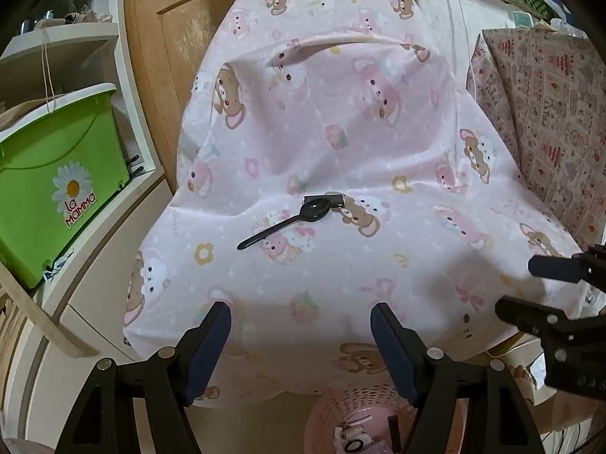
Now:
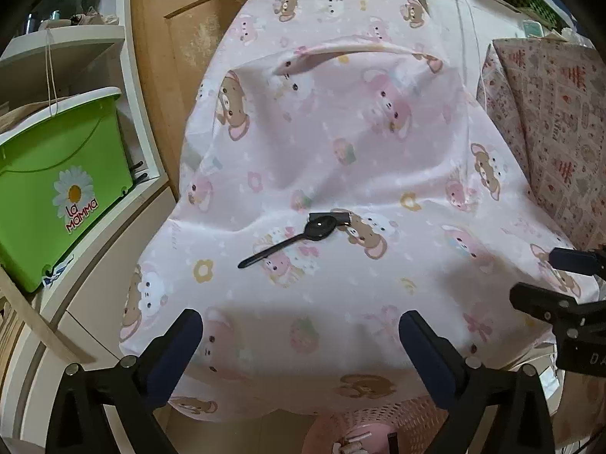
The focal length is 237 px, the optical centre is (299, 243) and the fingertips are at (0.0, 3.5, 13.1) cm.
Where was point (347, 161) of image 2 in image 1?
[339, 146]
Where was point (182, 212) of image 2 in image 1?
[182, 199]
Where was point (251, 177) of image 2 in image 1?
[248, 163]
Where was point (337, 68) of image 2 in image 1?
[328, 58]
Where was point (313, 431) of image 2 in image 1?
[314, 416]
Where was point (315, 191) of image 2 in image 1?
[310, 175]
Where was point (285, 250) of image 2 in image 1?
[282, 231]
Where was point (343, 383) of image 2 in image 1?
[342, 353]
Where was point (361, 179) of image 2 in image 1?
[354, 163]
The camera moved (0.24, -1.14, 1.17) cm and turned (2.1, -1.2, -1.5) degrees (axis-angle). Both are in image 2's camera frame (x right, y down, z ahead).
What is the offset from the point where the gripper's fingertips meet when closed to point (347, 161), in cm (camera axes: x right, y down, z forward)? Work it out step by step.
Same point in image 1: (339, 146)
Lens distortion: small
With the camera's turn undone = (339, 146) rotated by (-2.1, 1.2, 1.5) degrees = (346, 157)
Disparity in y = 157 - 161 = -4 px, too small to triangulate
Depth by eye ≈ 26.1 cm
Right of the camera ≈ 5.6 cm
Down from the camera ≈ -9.6 cm
From the fingertips = (right, down, depth) - fingertips = (5.6, -9.6, 26.1) - (0.0, 3.5, 13.1) = (5.6, -13.1, 13.0) cm
Between the fingers? no
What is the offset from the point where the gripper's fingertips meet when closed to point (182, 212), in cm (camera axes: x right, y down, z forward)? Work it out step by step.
Same point in image 1: (182, 199)
Lens distortion: too large to triangulate
Depth by eye ≈ 26.5 cm
Right of the camera ≈ -14.4 cm
Down from the camera ≈ -3.8 cm
From the fingertips = (right, down, depth) - fingertips = (-14.4, -3.8, 26.5) - (0.0, 3.5, 13.1) = (-14.4, -7.3, 13.4) cm
Between the fingers? no
